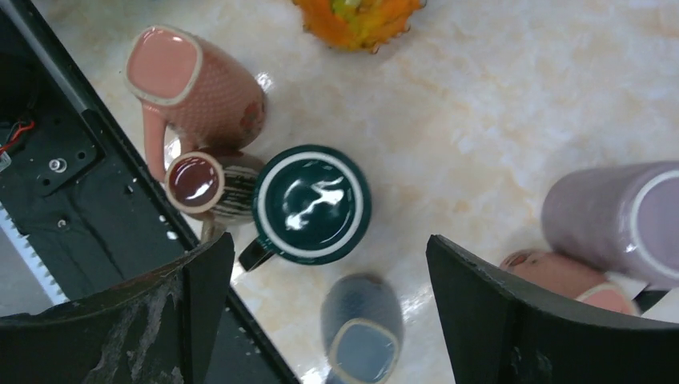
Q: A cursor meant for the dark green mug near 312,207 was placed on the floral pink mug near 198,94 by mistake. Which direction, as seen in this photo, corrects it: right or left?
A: right
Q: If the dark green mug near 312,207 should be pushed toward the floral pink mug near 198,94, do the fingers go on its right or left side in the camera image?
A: right
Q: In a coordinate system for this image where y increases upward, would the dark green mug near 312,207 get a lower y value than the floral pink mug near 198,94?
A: yes
